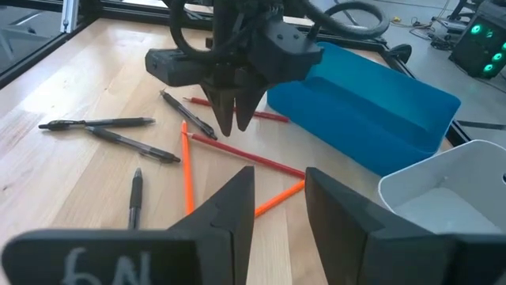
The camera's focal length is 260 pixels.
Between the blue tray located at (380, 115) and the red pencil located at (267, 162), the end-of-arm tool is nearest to the red pencil.
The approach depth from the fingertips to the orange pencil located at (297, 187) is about 178 millimeters.
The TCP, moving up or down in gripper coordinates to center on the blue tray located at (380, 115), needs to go 60 millimeters down.
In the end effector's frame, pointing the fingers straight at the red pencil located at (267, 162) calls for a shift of 9 millimeters right and 89 millimeters down.
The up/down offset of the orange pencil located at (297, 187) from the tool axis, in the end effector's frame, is 106 millimeters down.
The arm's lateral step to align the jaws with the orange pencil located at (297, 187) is 45 millimeters right.
